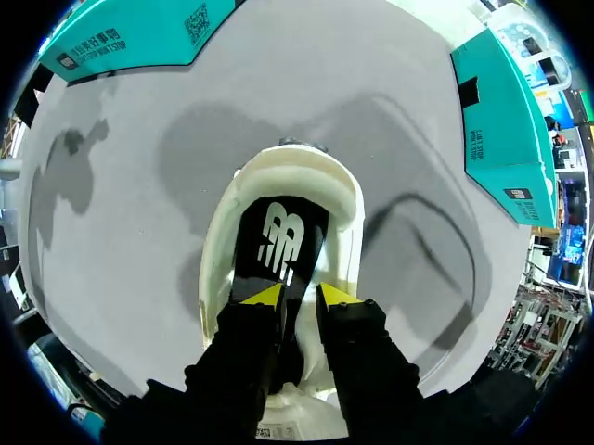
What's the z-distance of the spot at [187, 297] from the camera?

roughly 16.5cm

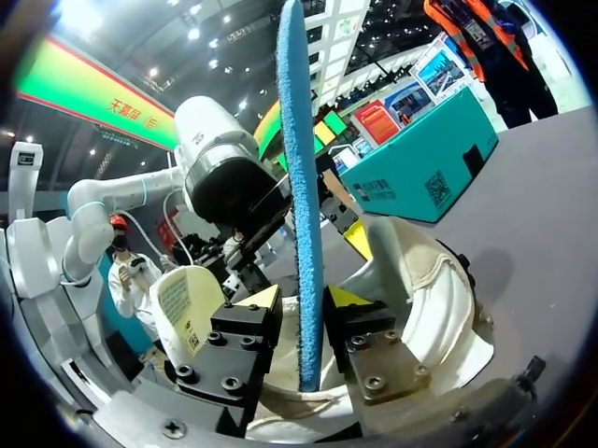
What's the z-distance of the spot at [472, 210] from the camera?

roughly 20.1cm

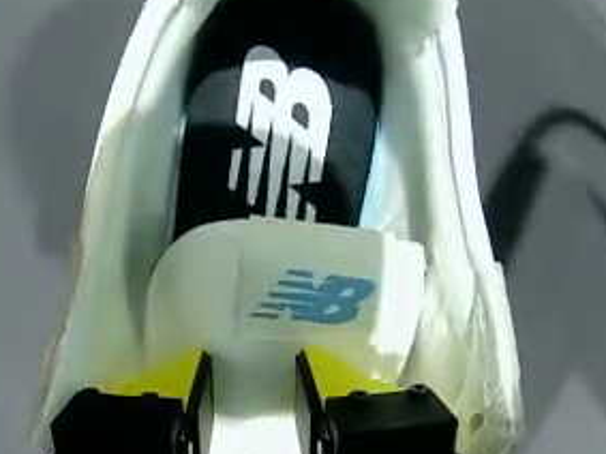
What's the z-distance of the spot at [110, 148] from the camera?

roughly 9.0cm

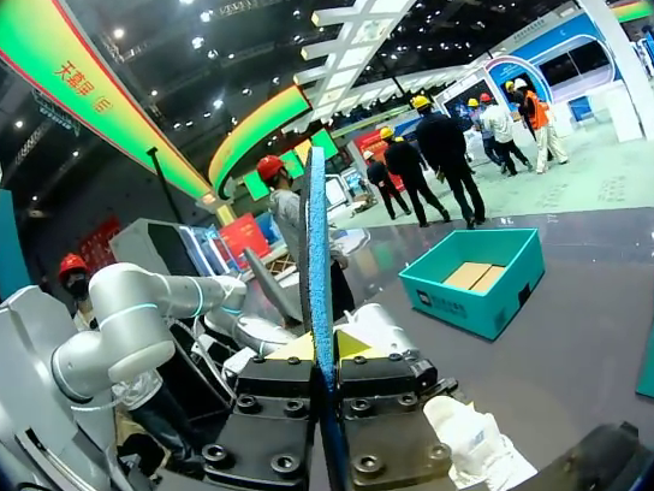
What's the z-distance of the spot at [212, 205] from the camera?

roughly 734.8cm

